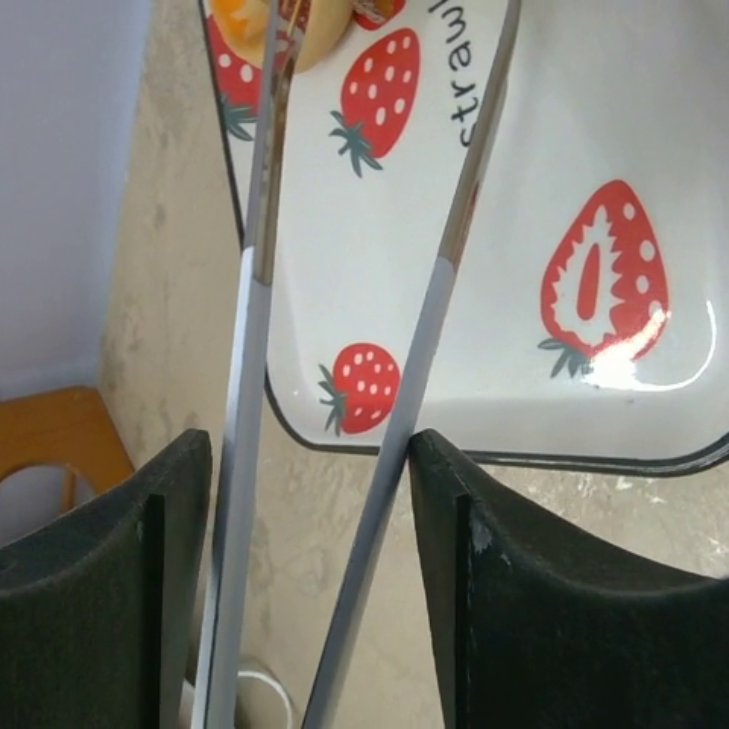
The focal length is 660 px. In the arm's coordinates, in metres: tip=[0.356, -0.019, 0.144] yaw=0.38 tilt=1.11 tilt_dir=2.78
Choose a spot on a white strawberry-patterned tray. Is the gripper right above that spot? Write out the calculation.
White strawberry-patterned tray: pixel (615, 357)
Where the gripper would land: (310, 443)
Error right in the picture ≈ -0.003 m
Error up in the picture ≈ 0.003 m
Picture right, in the arm's axes = (cos(yaw), sin(yaw)) = (cos(0.38), sin(0.38)) = (0.929, 0.371)
Picture up, in the arm's axes = (-sin(yaw), cos(yaw)) = (-0.371, 0.929)
Move = error right × picture right + error up × picture up = -0.003 × (0.929, 0.371) + 0.003 × (-0.371, 0.929) = (-0.004, 0.002) m
Goal = tip + move = (0.356, -0.019) + (-0.004, 0.002) = (0.352, -0.017) m
Distance to move = √((-0.004)² + 0.002²) = 0.004 m
Lined up (within 0.02 m)? 0.004 < 0.02, so yes
